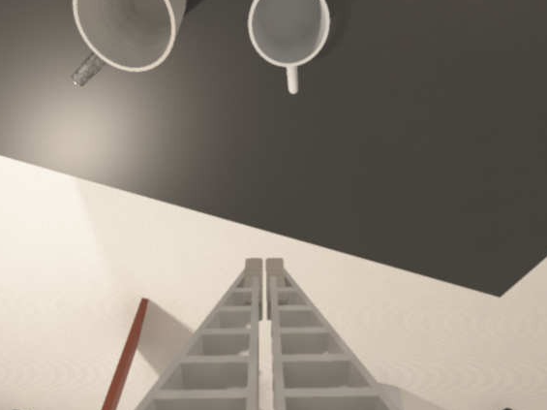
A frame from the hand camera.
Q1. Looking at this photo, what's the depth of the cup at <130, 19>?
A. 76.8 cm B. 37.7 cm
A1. B.

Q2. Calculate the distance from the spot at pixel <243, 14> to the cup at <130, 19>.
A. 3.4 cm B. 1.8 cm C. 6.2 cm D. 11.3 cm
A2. D.

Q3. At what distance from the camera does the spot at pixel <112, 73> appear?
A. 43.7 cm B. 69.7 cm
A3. A.

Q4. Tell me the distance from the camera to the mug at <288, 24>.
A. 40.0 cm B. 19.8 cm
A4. A.

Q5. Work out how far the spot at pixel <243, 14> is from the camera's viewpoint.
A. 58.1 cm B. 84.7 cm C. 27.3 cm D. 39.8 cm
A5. D.

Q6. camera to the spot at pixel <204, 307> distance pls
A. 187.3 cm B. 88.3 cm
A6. A.

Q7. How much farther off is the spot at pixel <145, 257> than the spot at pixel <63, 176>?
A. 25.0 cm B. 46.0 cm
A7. A.

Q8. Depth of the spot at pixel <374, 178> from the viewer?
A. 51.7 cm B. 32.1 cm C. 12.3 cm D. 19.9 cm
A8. A.

